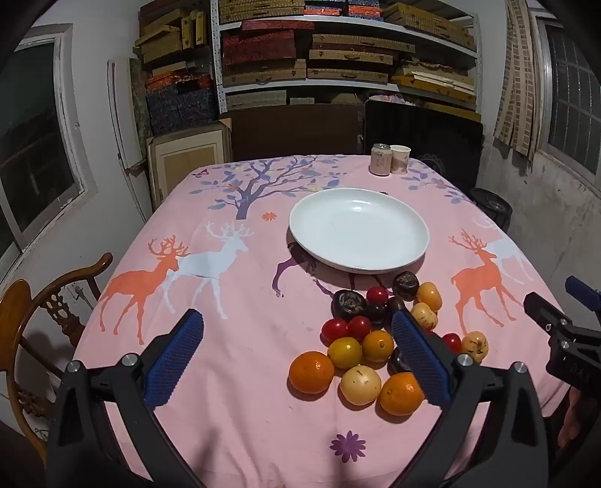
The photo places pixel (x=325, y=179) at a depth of 63 cm.
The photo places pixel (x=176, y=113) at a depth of 131 cm.
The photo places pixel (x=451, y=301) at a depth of 29 cm.
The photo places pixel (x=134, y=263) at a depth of 37 cm.
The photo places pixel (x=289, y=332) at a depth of 27 cm.
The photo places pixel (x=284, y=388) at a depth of 21 cm.
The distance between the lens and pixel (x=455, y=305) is 28 cm.
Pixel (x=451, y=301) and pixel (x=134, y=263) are 56 cm apart.
